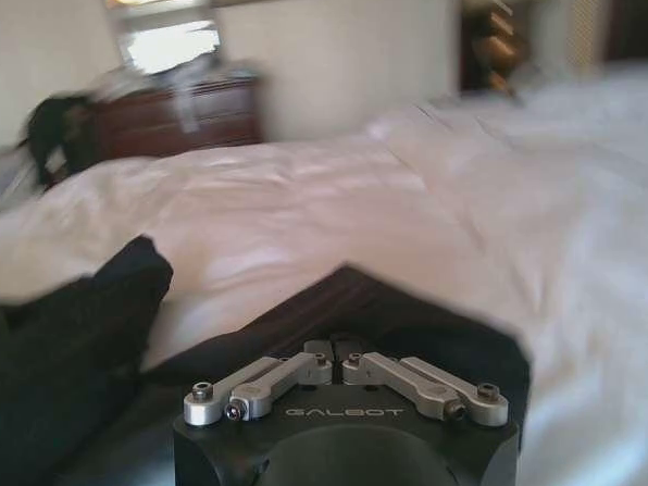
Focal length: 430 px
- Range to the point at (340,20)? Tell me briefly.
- Somewhere near 3253 millimeters.
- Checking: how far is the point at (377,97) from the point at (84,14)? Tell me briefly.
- Looks like 2302 millimeters.
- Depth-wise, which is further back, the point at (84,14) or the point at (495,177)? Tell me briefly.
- The point at (84,14) is deeper.
